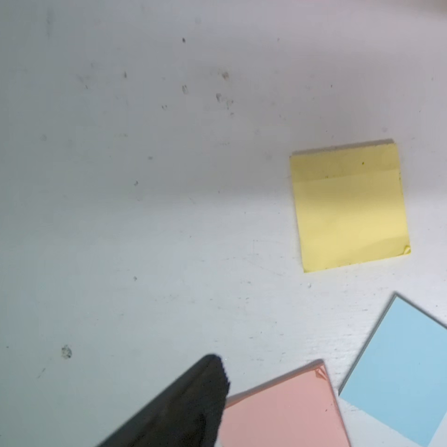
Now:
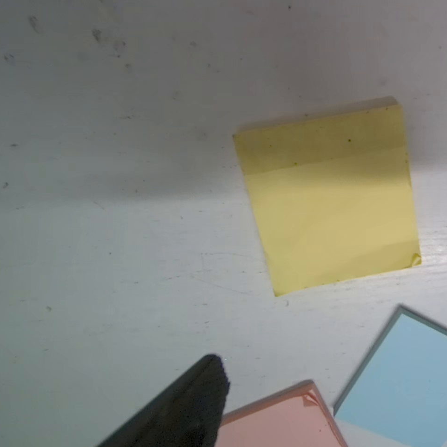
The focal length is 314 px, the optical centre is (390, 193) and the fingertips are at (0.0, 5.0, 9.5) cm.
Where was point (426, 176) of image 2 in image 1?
[412, 192]
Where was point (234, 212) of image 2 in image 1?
[281, 210]
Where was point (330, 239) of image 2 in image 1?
[346, 231]
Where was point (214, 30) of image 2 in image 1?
[287, 95]
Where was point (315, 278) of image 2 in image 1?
[333, 261]
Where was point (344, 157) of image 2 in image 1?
[359, 174]
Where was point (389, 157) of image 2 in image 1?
[388, 175]
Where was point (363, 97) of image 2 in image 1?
[372, 138]
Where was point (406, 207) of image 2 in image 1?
[400, 211]
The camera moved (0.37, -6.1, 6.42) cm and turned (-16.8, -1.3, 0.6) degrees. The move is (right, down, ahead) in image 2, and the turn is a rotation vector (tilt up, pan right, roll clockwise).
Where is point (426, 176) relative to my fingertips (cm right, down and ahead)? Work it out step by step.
In image 1: (412, 192)
Lens distortion: small
With the camera's turn undone = (412, 192) rotated by (16.8, 1.3, -0.6) degrees = (420, 97)
Disparity in y = 97 − 176 = -79 px
Pixels from centre = 97 − 193 = -96 px
Depth = (focal length × move down − pixels from centre × move ahead) / disparity = (314 × (-6.1) − (-96) × 6.42) / (-79) = (-1915.4 − (-616.32)) / (-79) = -1299.08 / (-79) = 16.4 cm
Right of the camera = (x − centre x) × depth / focal length = (426 − 390) × 16.4 / 314 = 1.9 cm
Down from the camera = (y − centre y) × depth / focal length = (176 − 193) × 16.4 / 314 = -0.9 cm
Offset = (right, down, depth) − fingertips = (1.9, -0.9, 16.4) − (0.0, 5.0, 9.5) = (1.9, -5.9, 6.9) cm
Between the fingers? no
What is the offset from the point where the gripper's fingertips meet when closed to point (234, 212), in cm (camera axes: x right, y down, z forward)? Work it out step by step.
In image 1: (281, 210)
Lens distortion: small
With the camera's turn undone = (281, 210) rotated by (16.8, 1.3, -0.6) degrees = (286, 118)
Disparity in y = 118 − 212 = -94 px
Pixels from centre = 118 − 193 = -75 px
Depth = (focal length × move down − pixels from centre × move ahead) / disparity = (314 × (-6.1) − (-75) × 6.42) / (-94) = (-1915.4 − (-481.5)) / (-94) = -1433.9 / (-94) = 15.3 cm
Right of the camera = (x − centre x) × depth / focal length = (234 − 390) × 15.3 / 314 = -7.6 cm
Down from the camera = (y − centre y) × depth / focal length = (212 − 193) × 15.3 / 314 = 0.9 cm
Offset = (right, down, depth) − fingertips = (-7.6, 0.9, 15.3) − (0.0, 5.0, 9.5) = (-7.6, -4.1, 5.8) cm
Between the fingers? no
